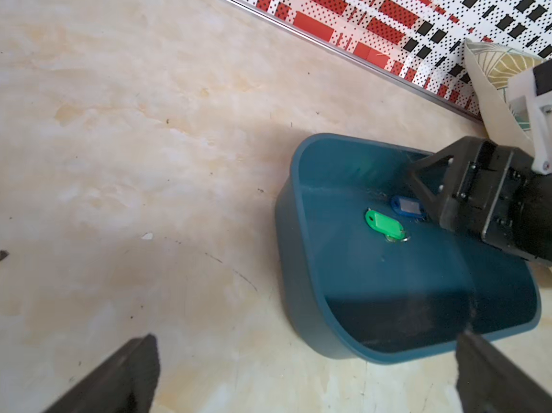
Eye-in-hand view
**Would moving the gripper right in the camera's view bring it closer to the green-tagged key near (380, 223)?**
Yes.

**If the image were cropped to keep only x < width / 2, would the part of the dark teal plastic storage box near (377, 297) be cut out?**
Yes.

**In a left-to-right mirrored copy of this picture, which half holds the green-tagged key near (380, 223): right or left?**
Left.

